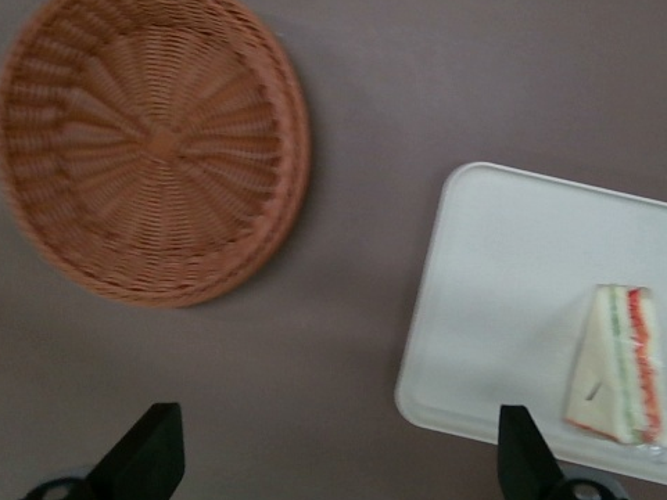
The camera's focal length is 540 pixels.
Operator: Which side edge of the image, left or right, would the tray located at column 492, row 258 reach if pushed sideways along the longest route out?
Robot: left
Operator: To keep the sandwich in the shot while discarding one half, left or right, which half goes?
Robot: left
